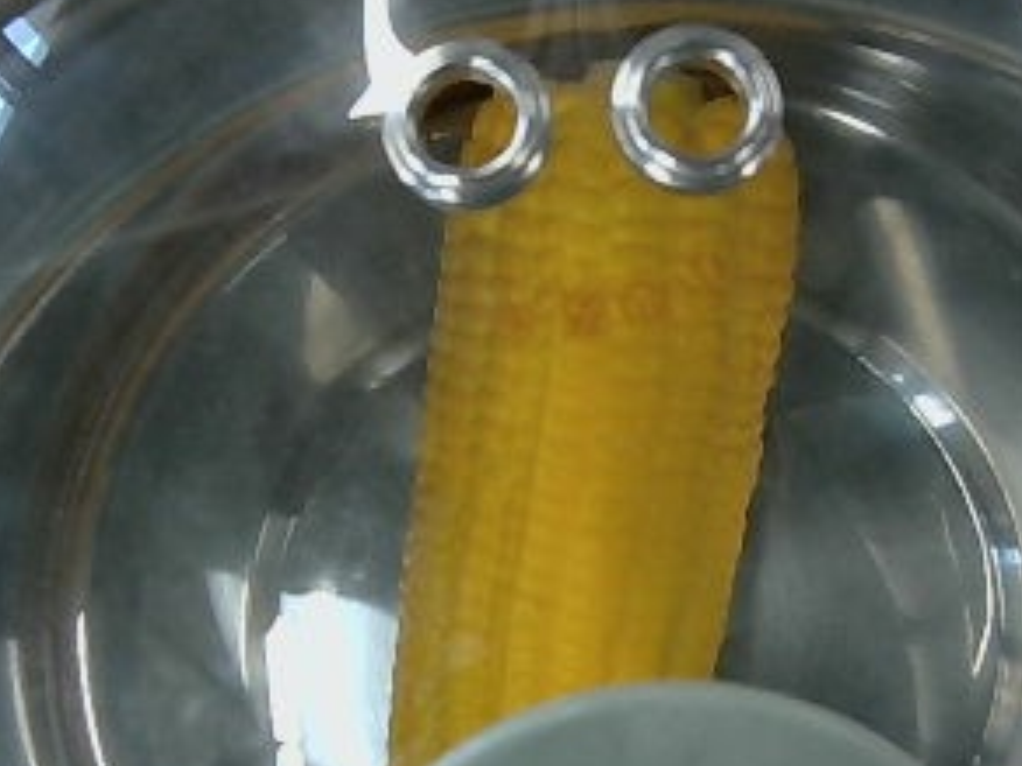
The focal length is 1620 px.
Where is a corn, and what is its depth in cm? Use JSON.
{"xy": [614, 306], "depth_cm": 21.5}
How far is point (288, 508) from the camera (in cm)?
27.2
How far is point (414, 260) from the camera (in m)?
0.24
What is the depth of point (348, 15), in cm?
18.9
